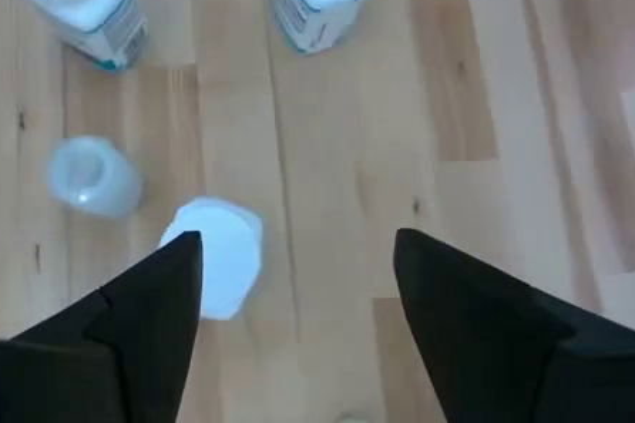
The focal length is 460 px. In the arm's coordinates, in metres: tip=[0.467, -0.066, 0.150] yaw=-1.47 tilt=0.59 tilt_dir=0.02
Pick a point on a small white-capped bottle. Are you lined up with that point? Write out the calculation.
Small white-capped bottle: pixel (217, 252)
Spot straight below the gripper: (260, 270)
Gap right in the picture ~ -0.022 m
Gap up in the picture ~ 0.004 m
Picture right, in the arm's axes = (cos(yaw), sin(yaw)) = (cos(-1.47), sin(-1.47)) = (0.101, -0.995)
Picture up, in the arm's axes = (-sin(yaw), cos(yaw)) = (0.995, 0.101)
Move = gap right * picture right + gap up * picture up = -0.022 * (0.101, -0.995) + 0.004 * (0.995, 0.101) = (0.002, 0.022) m
Target = tip + move = (0.467, -0.066) + (0.002, 0.022) = (0.469, -0.044) m
Length of the move = sqrt(0.002**2 + 0.022**2) = 0.022 m
Lined up (within 0.02 m)? 0.022 >= 0.02, so no
